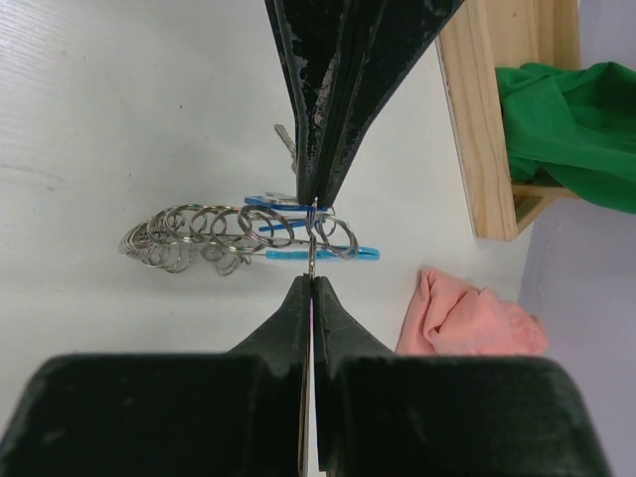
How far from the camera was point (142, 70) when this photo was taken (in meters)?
0.249

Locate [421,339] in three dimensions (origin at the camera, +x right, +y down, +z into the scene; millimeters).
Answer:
(116, 111, 433)

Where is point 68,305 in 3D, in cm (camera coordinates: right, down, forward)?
(-15.7, 4.1, 24.1)

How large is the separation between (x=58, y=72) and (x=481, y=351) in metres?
0.490

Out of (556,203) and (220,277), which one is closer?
(220,277)

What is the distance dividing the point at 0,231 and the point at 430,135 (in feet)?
1.279

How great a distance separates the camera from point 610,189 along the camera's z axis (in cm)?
37.3

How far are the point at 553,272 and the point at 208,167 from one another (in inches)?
22.15

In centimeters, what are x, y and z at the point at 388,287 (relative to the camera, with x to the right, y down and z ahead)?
(7.6, 5.2, 42.1)

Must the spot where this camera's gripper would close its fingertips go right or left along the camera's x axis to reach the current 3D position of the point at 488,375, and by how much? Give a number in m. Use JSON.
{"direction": "right", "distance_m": 0.017}

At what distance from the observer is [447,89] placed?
43.6 centimetres

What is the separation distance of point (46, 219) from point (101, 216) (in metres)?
0.030

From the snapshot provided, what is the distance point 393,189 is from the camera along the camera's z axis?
0.406 m

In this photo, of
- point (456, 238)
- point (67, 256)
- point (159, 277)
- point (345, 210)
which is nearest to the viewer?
point (67, 256)

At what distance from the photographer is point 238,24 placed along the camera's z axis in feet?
0.928

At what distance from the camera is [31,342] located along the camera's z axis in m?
0.232

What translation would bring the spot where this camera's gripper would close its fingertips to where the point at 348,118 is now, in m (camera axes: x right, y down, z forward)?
(0.010, -0.048, -0.050)

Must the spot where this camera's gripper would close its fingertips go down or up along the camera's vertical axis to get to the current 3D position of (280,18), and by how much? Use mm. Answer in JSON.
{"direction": "up", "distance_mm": 62}

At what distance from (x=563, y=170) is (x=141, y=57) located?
0.419 metres

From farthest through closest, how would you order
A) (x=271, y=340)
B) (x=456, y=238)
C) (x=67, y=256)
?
(x=456, y=238) → (x=67, y=256) → (x=271, y=340)

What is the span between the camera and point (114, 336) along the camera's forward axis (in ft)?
0.853

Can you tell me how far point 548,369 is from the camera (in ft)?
0.112

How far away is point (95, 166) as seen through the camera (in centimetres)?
24.0

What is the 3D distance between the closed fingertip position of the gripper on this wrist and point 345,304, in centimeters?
24.3

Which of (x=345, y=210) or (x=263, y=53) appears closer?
(x=263, y=53)

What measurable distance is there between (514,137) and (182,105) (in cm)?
35.4

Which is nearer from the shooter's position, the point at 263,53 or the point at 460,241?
the point at 263,53
